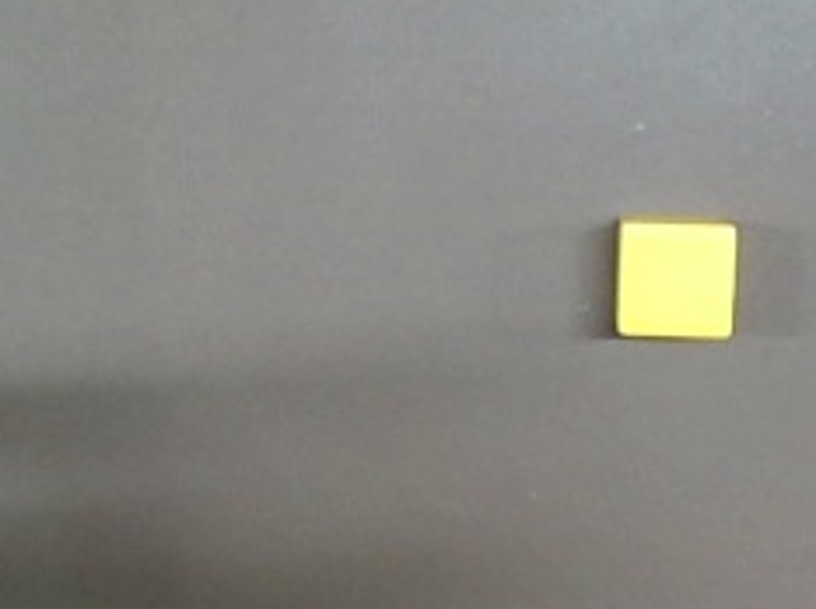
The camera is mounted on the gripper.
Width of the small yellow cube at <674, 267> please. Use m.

About 0.052 meters.

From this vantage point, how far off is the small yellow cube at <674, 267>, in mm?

Its depth is about 606 millimeters.

